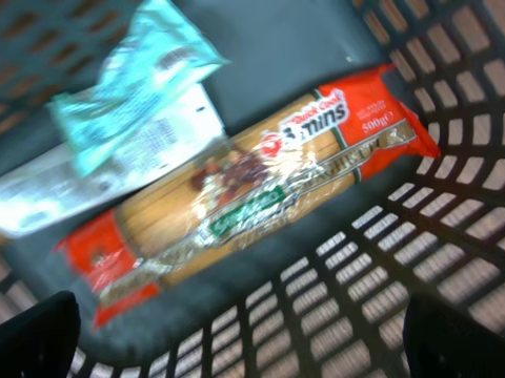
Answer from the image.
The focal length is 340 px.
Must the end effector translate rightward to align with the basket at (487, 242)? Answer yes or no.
yes
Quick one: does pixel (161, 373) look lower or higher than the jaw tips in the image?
lower
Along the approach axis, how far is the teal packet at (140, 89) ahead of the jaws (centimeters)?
18 cm
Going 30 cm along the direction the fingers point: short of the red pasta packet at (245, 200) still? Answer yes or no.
no
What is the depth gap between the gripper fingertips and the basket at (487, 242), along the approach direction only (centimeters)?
7 cm
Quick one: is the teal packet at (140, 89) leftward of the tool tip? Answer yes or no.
yes
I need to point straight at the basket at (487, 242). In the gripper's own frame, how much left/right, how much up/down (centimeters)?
13 cm right, 3 cm down
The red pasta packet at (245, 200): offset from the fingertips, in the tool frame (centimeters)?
1 cm right, 5 cm down, 16 cm forward
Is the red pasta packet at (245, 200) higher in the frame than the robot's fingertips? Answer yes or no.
yes
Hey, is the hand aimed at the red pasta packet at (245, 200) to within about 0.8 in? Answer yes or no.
no
